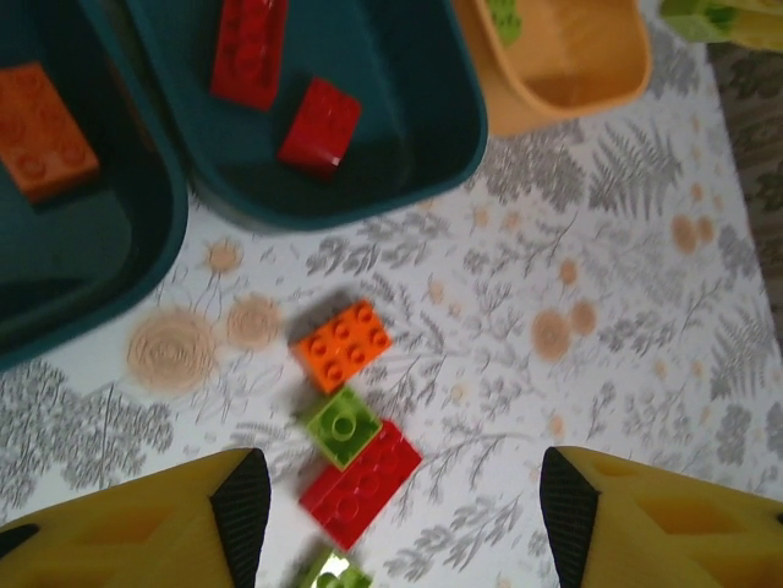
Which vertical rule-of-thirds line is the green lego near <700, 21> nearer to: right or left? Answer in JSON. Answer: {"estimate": "right"}
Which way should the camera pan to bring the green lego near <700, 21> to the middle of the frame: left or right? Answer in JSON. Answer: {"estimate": "right"}
